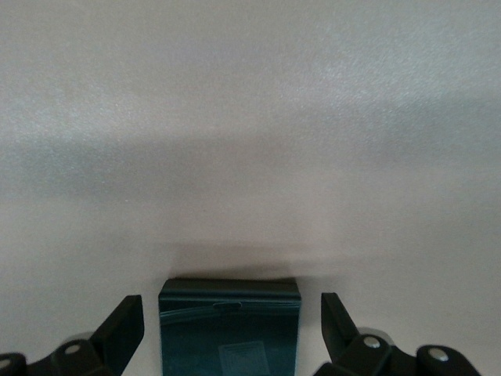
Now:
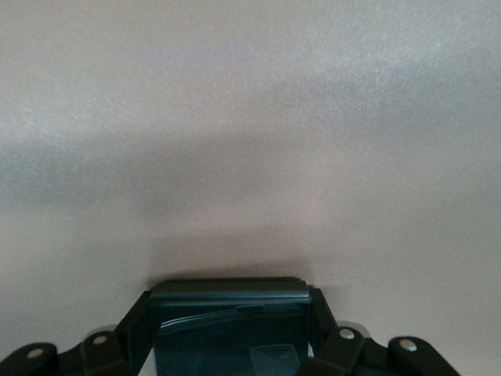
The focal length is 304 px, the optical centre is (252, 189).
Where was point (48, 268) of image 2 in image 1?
[70, 255]
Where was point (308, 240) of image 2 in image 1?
[309, 254]
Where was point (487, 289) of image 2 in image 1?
[467, 315]
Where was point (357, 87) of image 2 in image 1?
[366, 122]
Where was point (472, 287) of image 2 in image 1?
[454, 312]
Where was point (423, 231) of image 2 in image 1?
[413, 256]
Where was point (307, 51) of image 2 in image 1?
[325, 87]
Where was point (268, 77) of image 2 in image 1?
[288, 106]
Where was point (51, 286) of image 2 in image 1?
[70, 272]
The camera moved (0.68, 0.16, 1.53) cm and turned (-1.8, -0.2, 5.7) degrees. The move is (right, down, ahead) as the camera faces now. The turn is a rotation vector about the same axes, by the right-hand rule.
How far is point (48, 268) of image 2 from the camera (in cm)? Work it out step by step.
Match in image 1: (70, 255)
Lens distortion: small
Corrected for the turn = (70, 255) rotated by (1.8, 0.2, -5.7) degrees = (80, 262)
Disparity in x = 80 - 48 = 32 px
Pixels from centre = 80 - 252 = -172 px
Depth = (focal length * move right - pixels from centre * move ahead) / disparity = (304 * 0.68 - (-172) * 1.53) / 32 = (206.72 - (-263.16)) / 32 = 469.88 / 32 = 14.7 cm
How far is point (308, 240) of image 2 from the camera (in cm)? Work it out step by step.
Match in image 1: (309, 254)
Lens distortion: small
Corrected for the turn = (309, 254) rotated by (1.8, 0.2, -5.7) degrees = (315, 238)
Disparity in x = 315 - 308 = 7 px, too small to triangulate
Estimated depth: about 14.2 cm
